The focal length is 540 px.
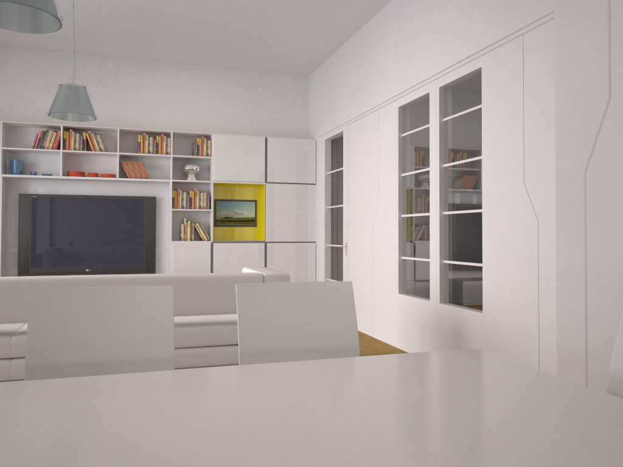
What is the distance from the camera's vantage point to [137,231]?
23.6 ft

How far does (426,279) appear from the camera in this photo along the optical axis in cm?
486

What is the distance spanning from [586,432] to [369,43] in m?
5.49

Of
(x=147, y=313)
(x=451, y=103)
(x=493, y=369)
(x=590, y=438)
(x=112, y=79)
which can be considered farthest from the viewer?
(x=112, y=79)

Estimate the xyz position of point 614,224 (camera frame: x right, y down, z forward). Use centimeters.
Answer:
(152, 1, 270)

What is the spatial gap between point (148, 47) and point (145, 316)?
5.79m

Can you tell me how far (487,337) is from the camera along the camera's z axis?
3.94 metres

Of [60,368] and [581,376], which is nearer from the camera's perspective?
[60,368]

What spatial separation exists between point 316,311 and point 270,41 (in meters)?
5.27

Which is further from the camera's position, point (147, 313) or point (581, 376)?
point (581, 376)

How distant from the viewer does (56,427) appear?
1102 mm

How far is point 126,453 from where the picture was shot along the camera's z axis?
0.97 meters

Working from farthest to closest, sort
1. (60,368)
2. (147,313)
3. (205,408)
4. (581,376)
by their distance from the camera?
(581,376), (147,313), (60,368), (205,408)

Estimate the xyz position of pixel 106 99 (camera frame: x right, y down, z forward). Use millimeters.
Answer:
(-2766, -1655, 7266)

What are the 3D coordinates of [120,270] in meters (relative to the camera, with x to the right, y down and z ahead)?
(-2.52, 0.64, 7.12)

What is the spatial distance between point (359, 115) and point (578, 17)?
11.2 feet

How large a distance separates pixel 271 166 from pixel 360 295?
2397 millimetres

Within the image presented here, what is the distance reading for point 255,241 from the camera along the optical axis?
7.47 metres

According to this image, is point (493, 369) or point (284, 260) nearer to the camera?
point (493, 369)

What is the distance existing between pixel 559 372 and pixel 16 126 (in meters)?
6.68

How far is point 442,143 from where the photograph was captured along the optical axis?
461 cm

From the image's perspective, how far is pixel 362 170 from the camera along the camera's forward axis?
6.17 meters

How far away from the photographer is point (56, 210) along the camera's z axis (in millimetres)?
6901
